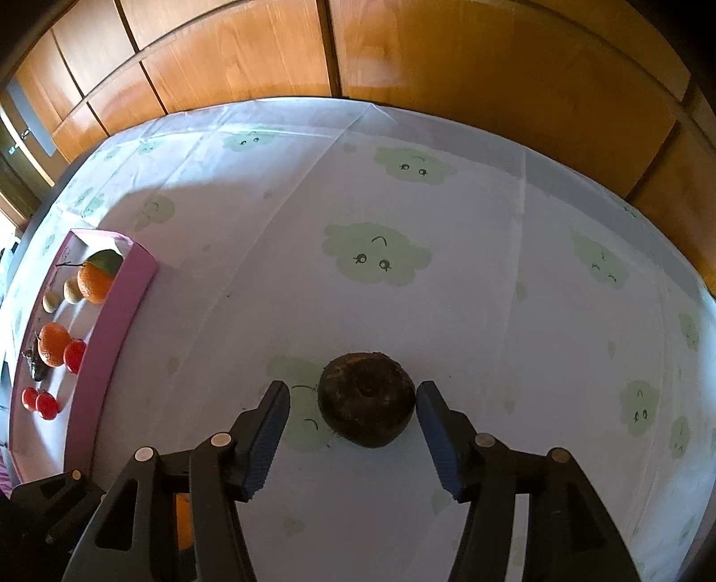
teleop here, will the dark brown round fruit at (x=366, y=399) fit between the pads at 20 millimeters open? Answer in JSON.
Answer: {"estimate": false}
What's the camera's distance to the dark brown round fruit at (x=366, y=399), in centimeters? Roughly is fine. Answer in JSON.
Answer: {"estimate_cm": 11}
